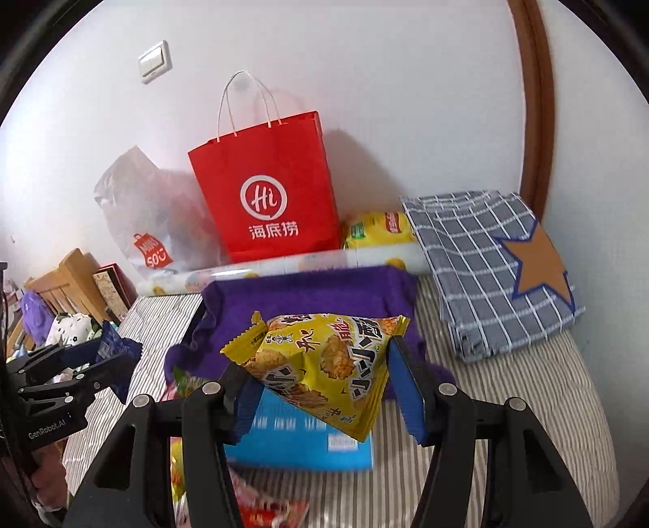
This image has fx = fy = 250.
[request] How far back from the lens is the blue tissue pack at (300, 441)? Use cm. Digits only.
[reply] 18.3
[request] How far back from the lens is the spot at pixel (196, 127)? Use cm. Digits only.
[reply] 40.4
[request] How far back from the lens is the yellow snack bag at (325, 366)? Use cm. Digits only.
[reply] 9.2
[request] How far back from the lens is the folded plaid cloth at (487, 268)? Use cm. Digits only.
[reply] 33.7
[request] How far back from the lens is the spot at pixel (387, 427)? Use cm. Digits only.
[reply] 23.3
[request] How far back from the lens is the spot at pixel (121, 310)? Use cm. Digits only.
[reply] 69.9
